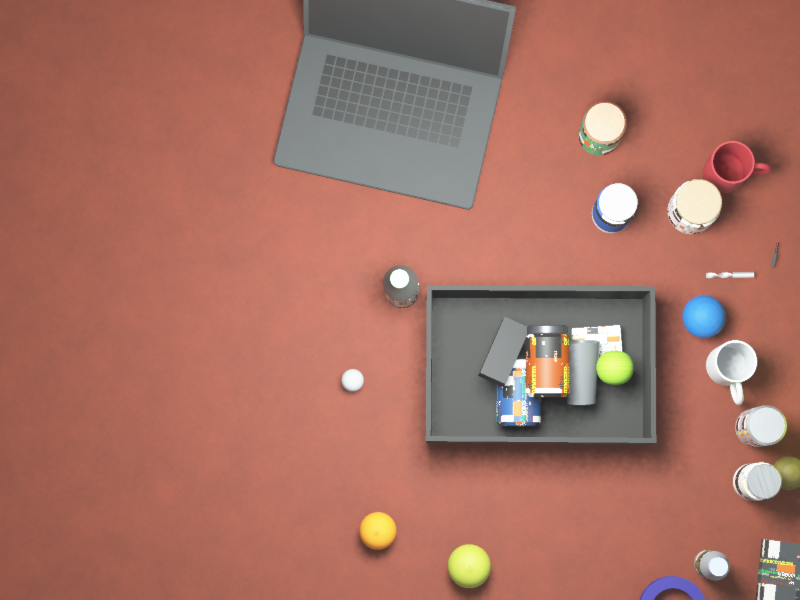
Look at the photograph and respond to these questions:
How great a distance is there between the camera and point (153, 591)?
9.674 ft

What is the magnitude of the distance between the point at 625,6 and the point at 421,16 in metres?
0.392

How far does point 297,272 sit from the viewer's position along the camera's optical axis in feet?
9.853

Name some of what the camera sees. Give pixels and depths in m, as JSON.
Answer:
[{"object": "jar", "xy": [517, 401], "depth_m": 2.890}, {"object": "laptop", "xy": [397, 94], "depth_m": 3.020}]

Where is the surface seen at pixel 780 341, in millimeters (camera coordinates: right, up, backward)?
(656, -72, -2967)

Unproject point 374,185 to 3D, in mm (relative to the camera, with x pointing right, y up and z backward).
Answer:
(-45, 200, -3004)

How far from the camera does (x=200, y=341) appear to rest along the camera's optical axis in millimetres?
2994

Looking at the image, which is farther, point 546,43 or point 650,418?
point 546,43

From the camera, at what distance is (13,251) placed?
9.912 ft

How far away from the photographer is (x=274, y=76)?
3.043 meters

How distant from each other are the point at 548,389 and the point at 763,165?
1.766 ft

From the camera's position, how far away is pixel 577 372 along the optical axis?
2884 millimetres

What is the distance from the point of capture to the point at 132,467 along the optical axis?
2.973 m

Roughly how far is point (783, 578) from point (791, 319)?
0.443 metres

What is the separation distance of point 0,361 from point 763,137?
1389 mm

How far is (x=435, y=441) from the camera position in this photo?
2864 millimetres
